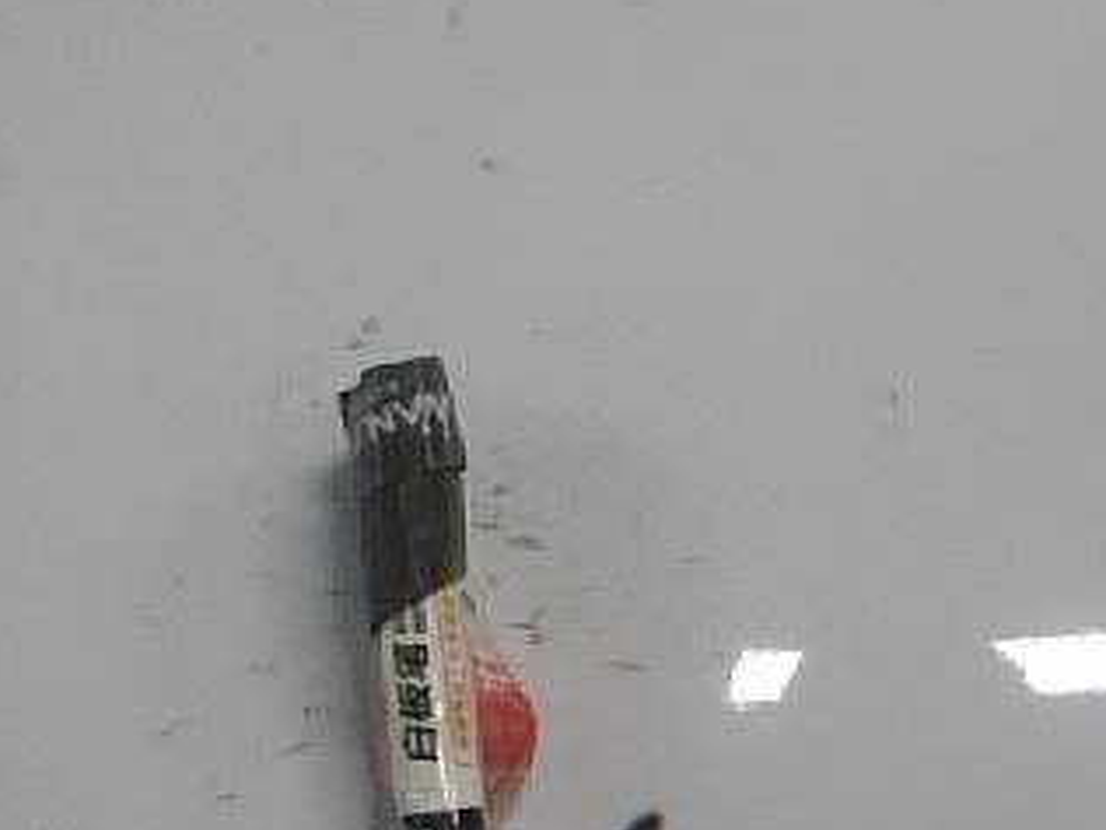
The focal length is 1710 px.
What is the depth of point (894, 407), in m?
0.329
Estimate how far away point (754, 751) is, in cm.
32.4
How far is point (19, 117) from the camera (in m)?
0.334
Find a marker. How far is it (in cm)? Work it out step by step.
Pixel: (397, 418)
Endpoints: (384, 684), (474, 672)
Size in pixels = √((474 - 384)² + (684 - 672)²) = 91 px
Physical size ≈ 1.6 cm
Depth = focal length · physical size / size in pixels = 1710 · 1.6 / 91 = 30.1 cm
